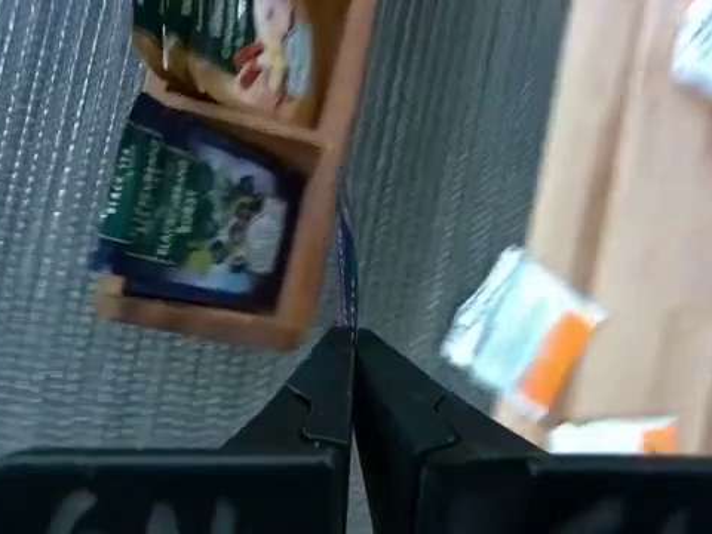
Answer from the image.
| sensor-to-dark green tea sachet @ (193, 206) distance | 173 millimeters |
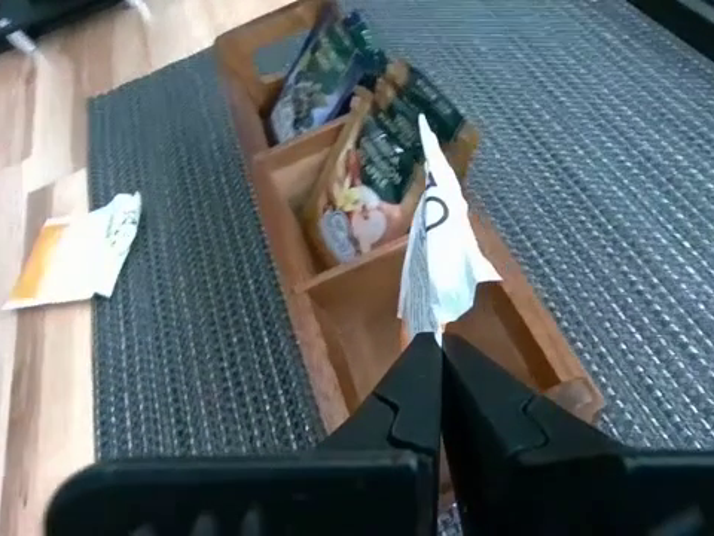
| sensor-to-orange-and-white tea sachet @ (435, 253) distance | 124 millimeters |
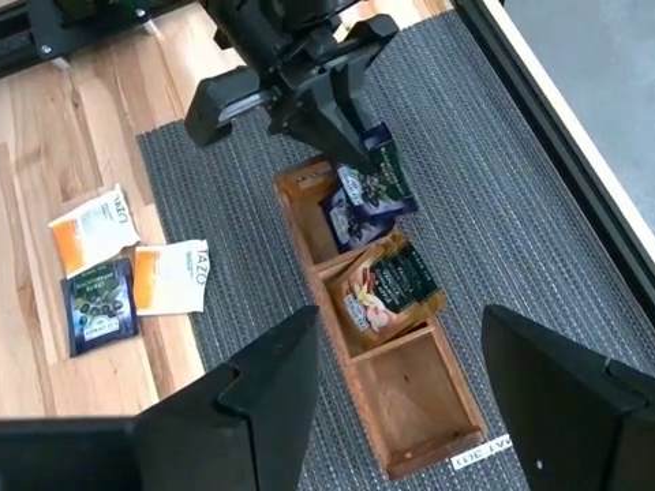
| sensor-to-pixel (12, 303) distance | 438 millimeters |
